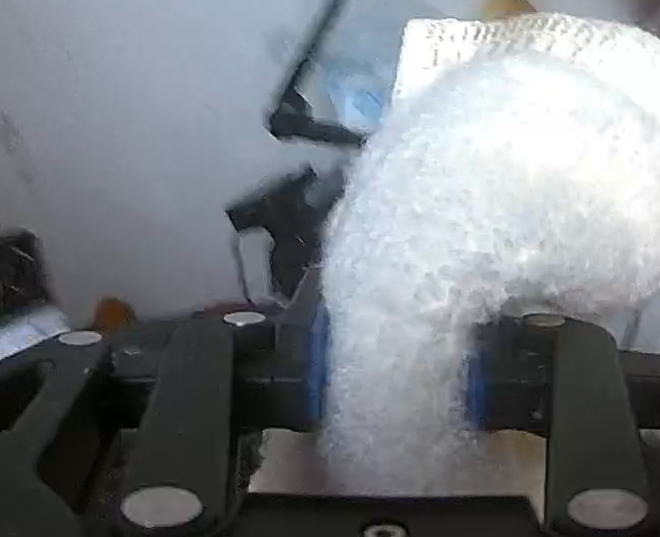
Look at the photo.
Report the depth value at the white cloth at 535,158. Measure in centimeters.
10.7 centimeters.

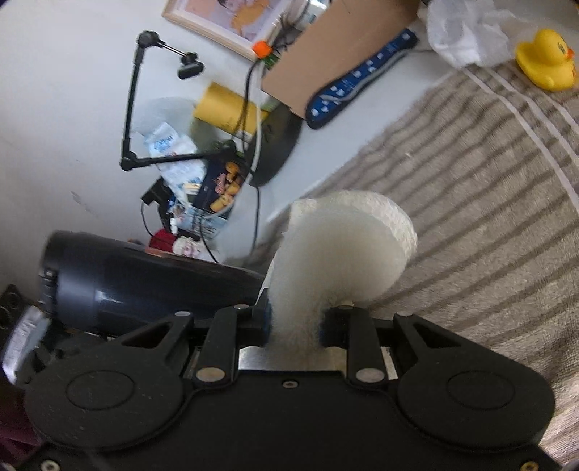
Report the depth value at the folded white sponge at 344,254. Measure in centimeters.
10.5 centimeters.

